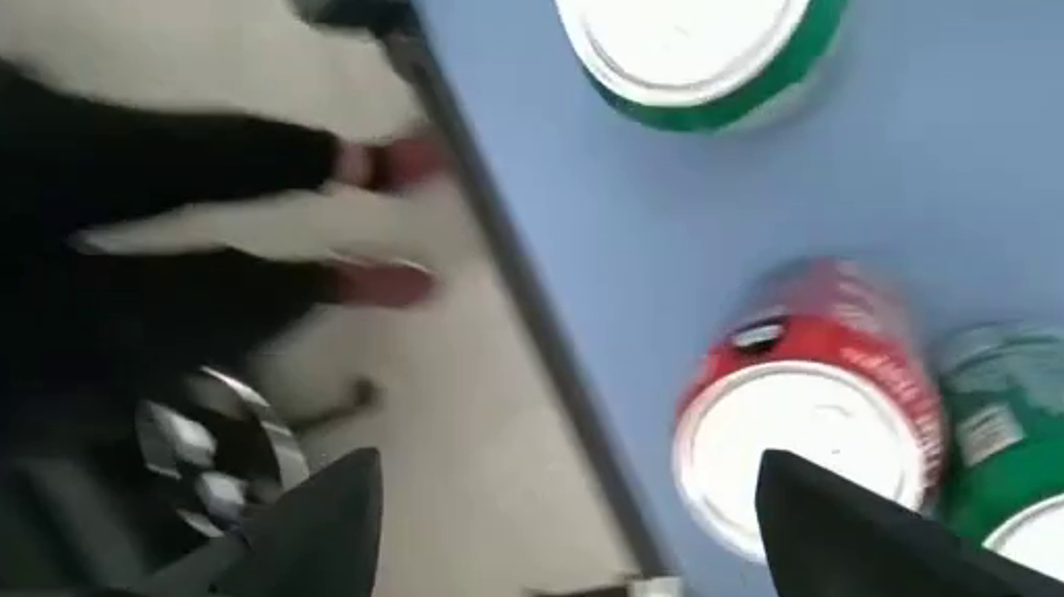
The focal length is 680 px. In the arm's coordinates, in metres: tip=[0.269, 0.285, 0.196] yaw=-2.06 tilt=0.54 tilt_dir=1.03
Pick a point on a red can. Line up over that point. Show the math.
Red can: pixel (814, 386)
Where the gripper would land: (692, 374)
Gap right in the image ≈ 0.026 m
Gap up in the image ≈ 0.002 m
Image right, in the arm's axes = (cos(yaw), sin(yaw)) = (cos(-2.06), sin(-2.06)) = (-0.470, -0.883)
Image up, in the arm's axes = (-sin(yaw), cos(yaw)) = (0.883, -0.470)
Move = gap right × image right + gap up × image up = 0.026 × (-0.470, -0.883) + 0.002 × (0.883, -0.470) = (-0.010, -0.024) m
New position = tip + move = (0.269, 0.285) + (-0.010, -0.024) = (0.259, 0.261) m
Length of the move = √((-0.010)² + (-0.024)²) = 0.026 m
Already lined up (within 0.02 m)? 0.026 ≥ 0.02, so no
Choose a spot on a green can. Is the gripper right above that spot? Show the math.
Green can: pixel (700, 59)
Where the gripper would land: (692, 374)
Gap right in the image ≈ -0.002 m
Gap up in the image ≈ 0.067 m
Image right, in the arm's axes = (cos(yaw), sin(yaw)) = (cos(-2.06), sin(-2.06)) = (-0.470, -0.883)
Image up, in the arm's axes = (-sin(yaw), cos(yaw)) = (0.883, -0.470)
Move = gap right × image right + gap up × image up = -0.002 × (-0.470, -0.883) + 0.067 × (0.883, -0.470) = (0.060, -0.030) m
New position = tip + move = (0.269, 0.285) + (0.060, -0.030) = (0.329, 0.255) m
Length of the move = √(0.060² + (-0.030)²) = 0.067 m
Lined up (within 0.02 m)? 0.067 ≥ 0.02, so no
